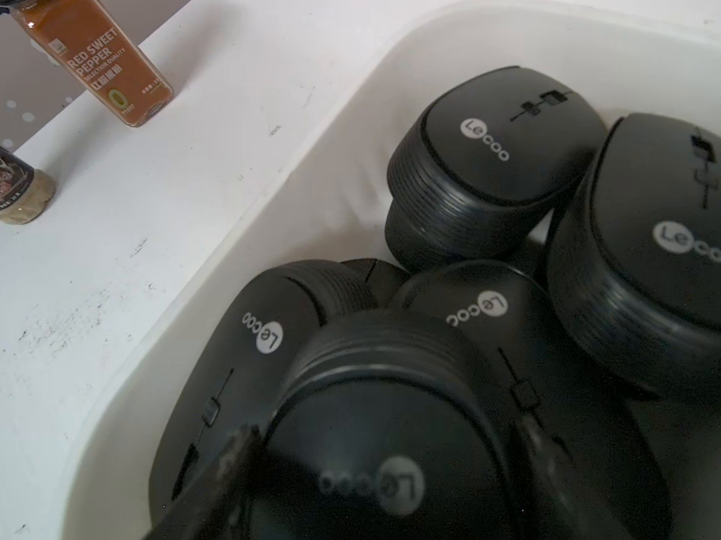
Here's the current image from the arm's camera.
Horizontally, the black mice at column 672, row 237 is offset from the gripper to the right.
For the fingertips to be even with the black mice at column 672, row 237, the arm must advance 3.2 cm.
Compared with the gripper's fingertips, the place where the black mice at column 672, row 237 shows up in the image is higher.
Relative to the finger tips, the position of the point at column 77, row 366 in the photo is higher.
